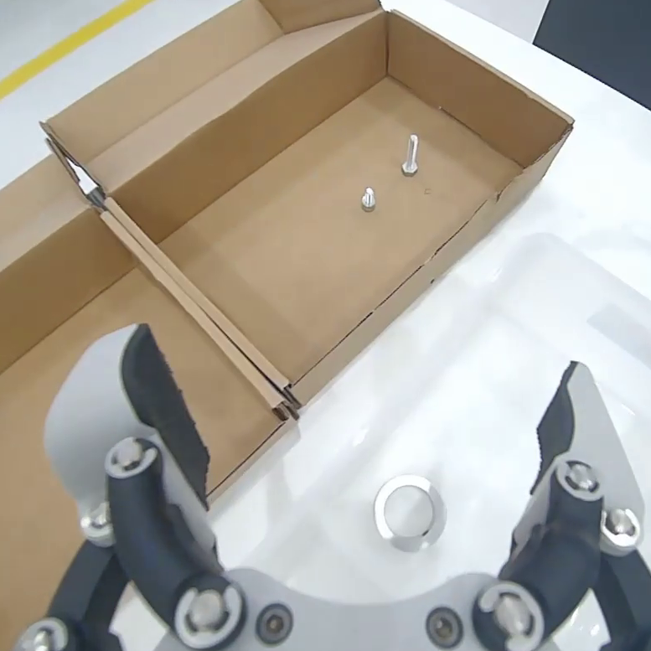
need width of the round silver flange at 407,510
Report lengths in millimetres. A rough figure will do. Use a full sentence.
A grasp on the round silver flange at 407,510 requires a jaw opening of about 52 millimeters.
